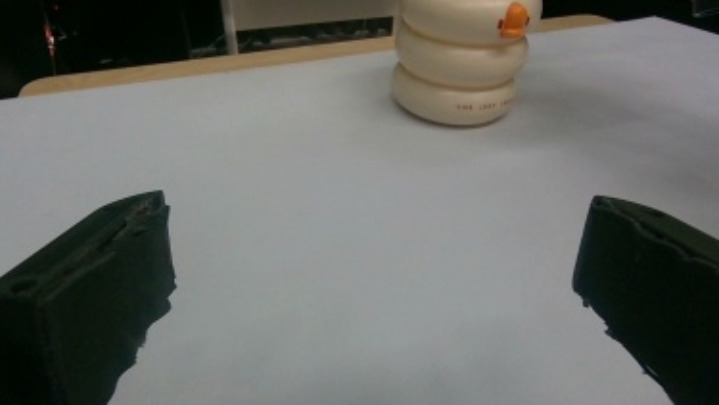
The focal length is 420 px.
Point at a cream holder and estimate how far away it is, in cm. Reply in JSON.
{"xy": [461, 45], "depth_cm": 29.3}
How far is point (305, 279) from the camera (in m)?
0.21
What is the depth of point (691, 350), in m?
0.07
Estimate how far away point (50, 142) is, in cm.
30.8
